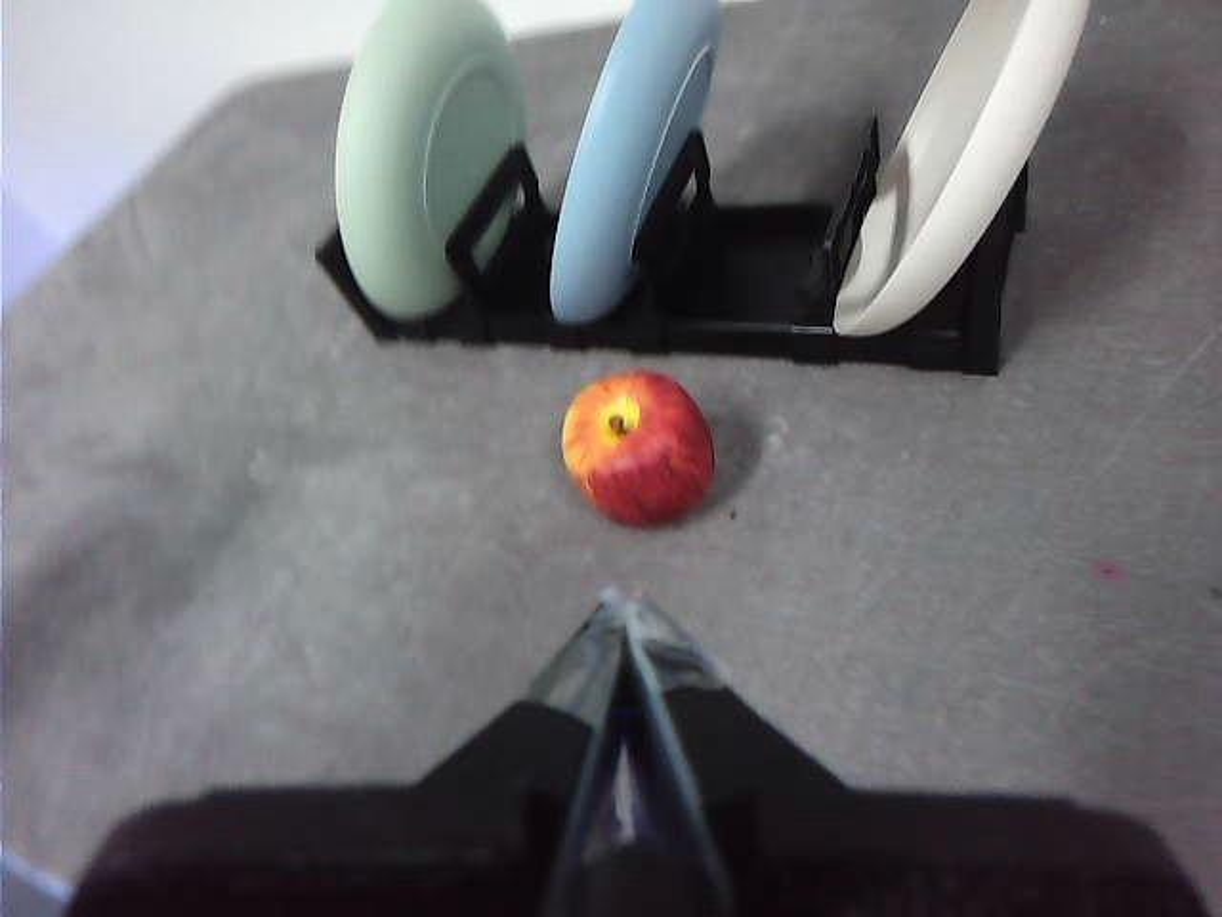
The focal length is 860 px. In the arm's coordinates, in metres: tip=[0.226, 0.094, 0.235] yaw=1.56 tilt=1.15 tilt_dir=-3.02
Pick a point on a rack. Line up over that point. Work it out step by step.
Rack: pixel (764, 287)
Where the gripper would land: below the image
Gap right in the image: about 0.029 m
Gap up in the image: about 0.344 m
Image right, in the arm's axes = (cos(yaw), sin(yaw)) = (cos(1.56), sin(1.56)) = (0.011, 1.000)
Image up, in the arm's axes = (-sin(yaw), cos(yaw)) = (-1.000, 0.011)
Move = gap right * image right + gap up * image up = 0.029 * (0.011, 1.000) + 0.344 * (-1.000, 0.011) = (-0.344, 0.033) m
Goal = tip + move = (0.226, 0.094) + (-0.344, 0.033) = (-0.118, 0.127) m
Length of the move = sqrt((-0.344)^2 + 0.033^2) = 0.346 m
Lined up to begin with (within 0.02 m)? 0.346 >= 0.02, so no
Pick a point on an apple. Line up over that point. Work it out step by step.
Apple: pixel (640, 449)
Where the gripper would land: below the image
Gap right in the image: about -0.037 m
Gap up in the image: about 0.194 m
Image right, in the arm's axes = (cos(yaw), sin(yaw)) = (cos(1.56), sin(1.56)) = (0.011, 1.000)
Image up, in the arm's axes = (-sin(yaw), cos(yaw)) = (-1.000, 0.011)
Move = gap right * image right + gap up * image up = -0.037 * (0.011, 1.000) + 0.194 * (-1.000, 0.011) = (-0.194, -0.035) m
Goal = tip + move = (0.226, 0.094) + (-0.194, -0.035) = (0.032, 0.059) m
Length of the move = sqrt((-0.194)^2 + (-0.035)^2) = 0.197 m
Lined up to begin with (within 0.02 m)? 0.197 >= 0.02, so no
